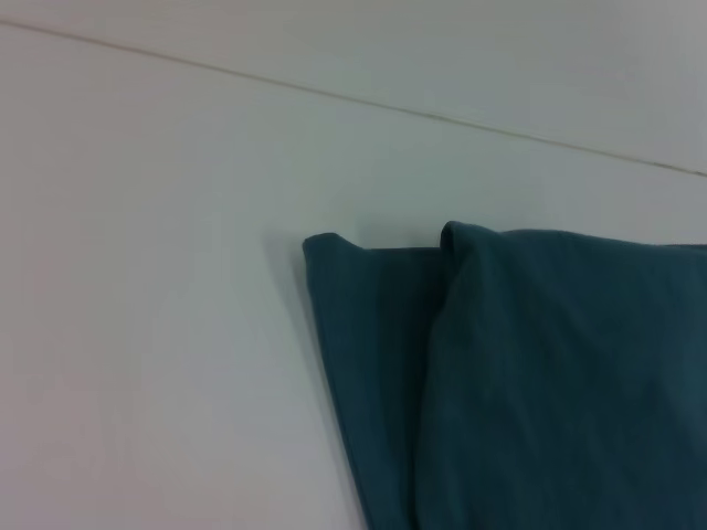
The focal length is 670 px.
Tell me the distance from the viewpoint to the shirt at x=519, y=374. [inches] 10 in
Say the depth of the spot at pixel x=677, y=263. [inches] 13 in
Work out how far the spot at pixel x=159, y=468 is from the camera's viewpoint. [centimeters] 19 cm
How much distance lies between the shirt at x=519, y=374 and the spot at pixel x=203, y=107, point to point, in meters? 0.16 m
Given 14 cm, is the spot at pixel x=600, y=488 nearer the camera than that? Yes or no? No
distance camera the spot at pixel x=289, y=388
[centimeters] 22 cm
